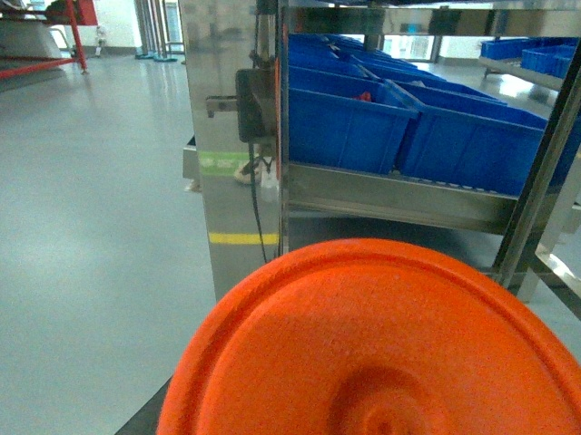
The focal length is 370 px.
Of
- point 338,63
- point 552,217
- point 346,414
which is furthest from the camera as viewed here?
point 338,63

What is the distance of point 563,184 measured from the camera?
72.3cm

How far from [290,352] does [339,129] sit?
782mm

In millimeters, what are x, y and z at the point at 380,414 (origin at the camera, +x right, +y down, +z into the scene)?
(18, 40, 76)

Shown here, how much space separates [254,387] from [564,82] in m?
0.885

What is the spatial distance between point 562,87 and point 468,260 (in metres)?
0.533

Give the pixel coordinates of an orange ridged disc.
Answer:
(381,344)

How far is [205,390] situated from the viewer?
7.7 centimetres

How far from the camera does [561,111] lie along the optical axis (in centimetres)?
71.6

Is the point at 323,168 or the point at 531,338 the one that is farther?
the point at 323,168

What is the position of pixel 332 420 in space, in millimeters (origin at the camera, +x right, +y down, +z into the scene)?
(7, 40, 74)

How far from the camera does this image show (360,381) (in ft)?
0.263

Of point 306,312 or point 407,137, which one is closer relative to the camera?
point 306,312

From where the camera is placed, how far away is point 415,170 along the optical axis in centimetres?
88.6

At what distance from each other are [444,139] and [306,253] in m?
0.851

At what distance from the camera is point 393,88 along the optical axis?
0.981 meters

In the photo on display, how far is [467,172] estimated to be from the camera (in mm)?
900

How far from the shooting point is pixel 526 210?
0.818 meters
